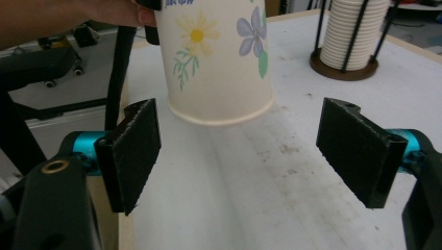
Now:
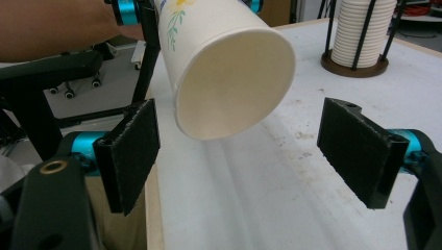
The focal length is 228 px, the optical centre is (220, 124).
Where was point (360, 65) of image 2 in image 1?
[349, 67]
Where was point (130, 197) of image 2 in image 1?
on the gripper
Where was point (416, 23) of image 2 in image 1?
[405, 11]
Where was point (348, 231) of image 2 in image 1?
out of view
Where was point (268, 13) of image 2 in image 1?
out of view
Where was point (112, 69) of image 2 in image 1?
[95, 55]
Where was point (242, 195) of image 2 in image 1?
[221, 221]
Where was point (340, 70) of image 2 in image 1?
[329, 72]
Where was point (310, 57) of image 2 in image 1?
[298, 56]
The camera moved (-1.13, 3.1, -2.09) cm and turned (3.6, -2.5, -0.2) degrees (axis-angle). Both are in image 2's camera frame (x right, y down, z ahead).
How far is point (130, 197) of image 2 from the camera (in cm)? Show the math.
In image 1: it moves with the camera, so can't triangulate
Estimated depth ≈ 8.0 cm
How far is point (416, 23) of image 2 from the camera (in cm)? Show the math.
In image 1: (405, 11)
Lens distortion: small
Without the rotation = (405, 11) rotated by (-3.6, 2.5, 0.2) degrees = (417, 25)
Shift in y = 25 - 23 = 2 px, too small to triangulate
Estimated depth ≈ 239.1 cm
